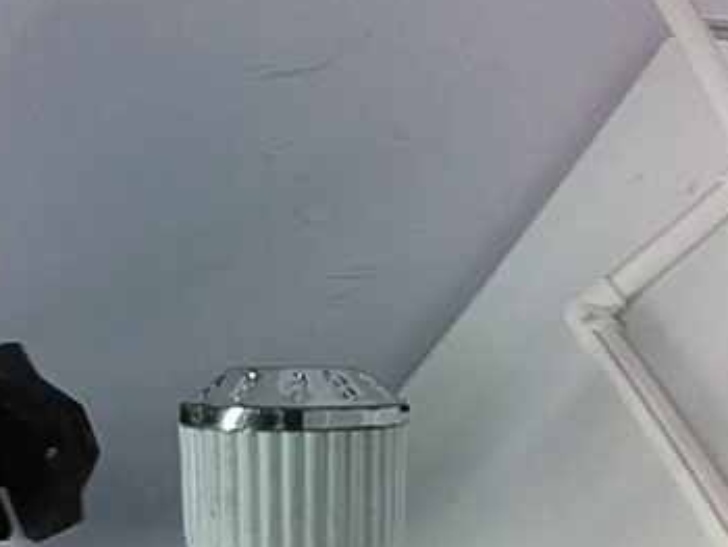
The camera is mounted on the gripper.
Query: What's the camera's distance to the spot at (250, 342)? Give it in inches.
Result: 26.5 inches
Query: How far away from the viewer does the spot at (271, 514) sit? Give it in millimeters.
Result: 94 millimeters
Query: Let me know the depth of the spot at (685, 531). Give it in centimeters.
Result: 42.0 centimeters
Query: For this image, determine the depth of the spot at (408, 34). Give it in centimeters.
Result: 66.2 centimeters
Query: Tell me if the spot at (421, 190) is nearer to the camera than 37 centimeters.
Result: no
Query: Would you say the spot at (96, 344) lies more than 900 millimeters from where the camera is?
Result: no
